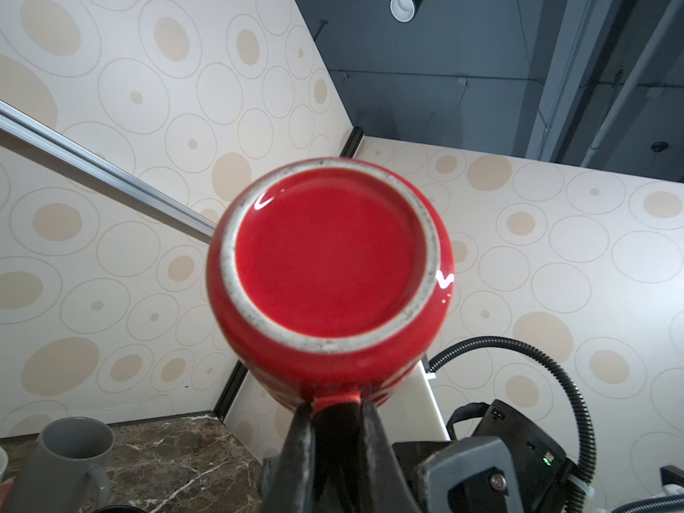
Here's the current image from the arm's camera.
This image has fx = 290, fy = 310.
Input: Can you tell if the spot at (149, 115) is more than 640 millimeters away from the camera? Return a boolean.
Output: False
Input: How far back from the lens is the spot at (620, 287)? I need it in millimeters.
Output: 600
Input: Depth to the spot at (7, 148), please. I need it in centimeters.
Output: 36.7
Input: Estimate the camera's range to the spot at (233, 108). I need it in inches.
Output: 23.8
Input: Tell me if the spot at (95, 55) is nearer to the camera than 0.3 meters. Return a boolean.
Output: False
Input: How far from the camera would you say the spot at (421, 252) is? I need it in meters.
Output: 0.082
